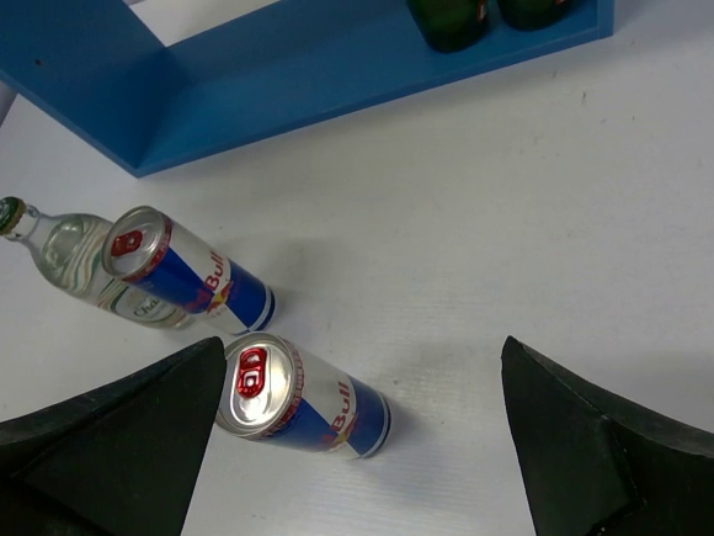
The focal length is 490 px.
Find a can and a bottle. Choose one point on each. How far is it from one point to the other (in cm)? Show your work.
Can: at (150, 251), depth ≈ 29.9 cm
Bottle: at (451, 25), depth ≈ 41.0 cm
Gap across the image ≈ 28.8 cm
Depth gap = 41.0 - 29.9 = 11.1 cm
Distance = √(gap across the image² + depth gap²) = √(28.8² + 11.1²) = 30.9 cm
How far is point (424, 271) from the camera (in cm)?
37.3
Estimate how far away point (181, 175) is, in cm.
53.1
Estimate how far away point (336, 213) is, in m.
0.428
